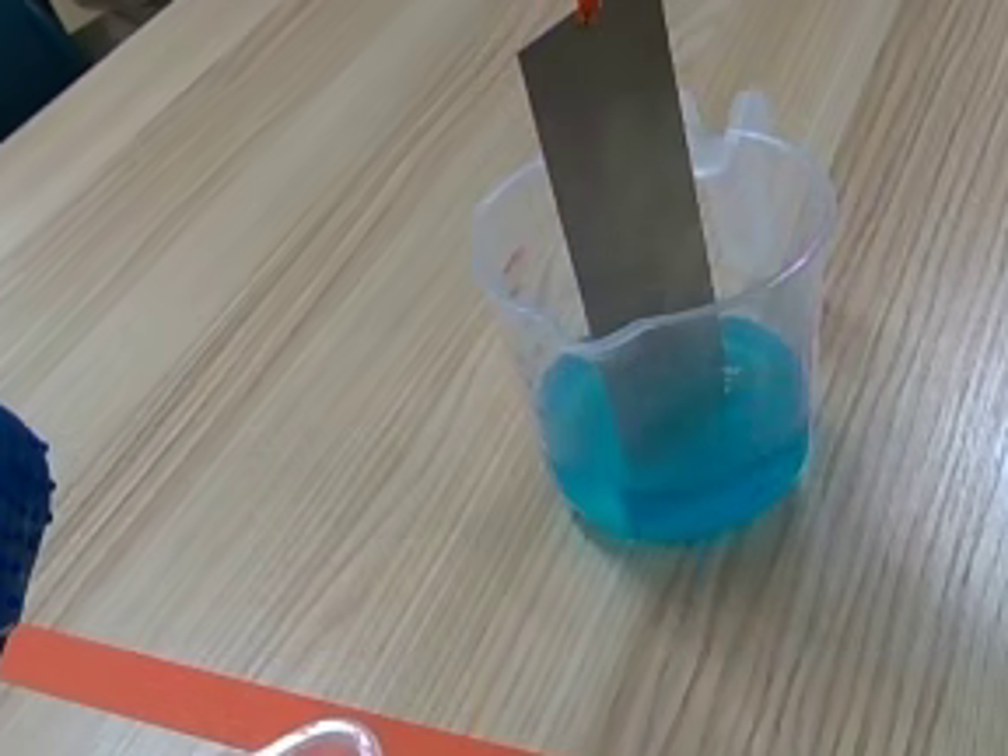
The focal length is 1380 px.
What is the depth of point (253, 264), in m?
0.54
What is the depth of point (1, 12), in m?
0.72
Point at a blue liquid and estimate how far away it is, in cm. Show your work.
Pixel: (708, 460)
Endpoints: (554, 468), (805, 406)
Span in pixels = √((805 - 554)² + (468 - 406)²) = 259 px
Physical span ≈ 6.9 cm
Distance from the camera = focal length · physical span / span in pixels = 1380 · 6.9 / 259 = 36.8 cm
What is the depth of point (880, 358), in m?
0.42
